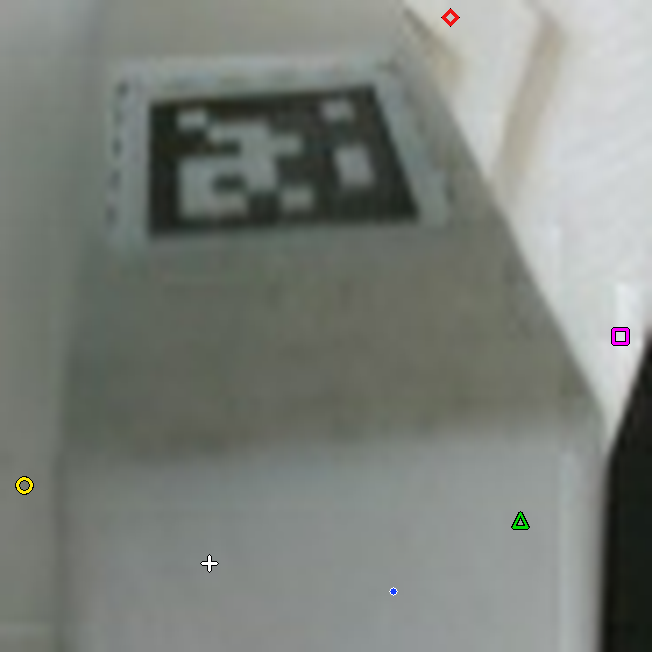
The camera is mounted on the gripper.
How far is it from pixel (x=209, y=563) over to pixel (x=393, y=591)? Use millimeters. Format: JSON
{"answer_mm": 11}
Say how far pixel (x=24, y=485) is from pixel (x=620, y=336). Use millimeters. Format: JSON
{"answer_mm": 81}
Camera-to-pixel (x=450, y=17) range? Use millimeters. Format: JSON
{"answer_mm": 126}
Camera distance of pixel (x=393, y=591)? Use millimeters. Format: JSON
{"answer_mm": 66}
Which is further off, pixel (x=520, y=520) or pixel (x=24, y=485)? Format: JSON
{"answer": "pixel (x=24, y=485)"}
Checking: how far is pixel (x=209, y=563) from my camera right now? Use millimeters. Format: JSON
{"answer_mm": 64}
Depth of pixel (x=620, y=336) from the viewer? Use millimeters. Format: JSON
{"answer_mm": 137}
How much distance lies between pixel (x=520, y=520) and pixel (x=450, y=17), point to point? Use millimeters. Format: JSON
{"answer_mm": 64}
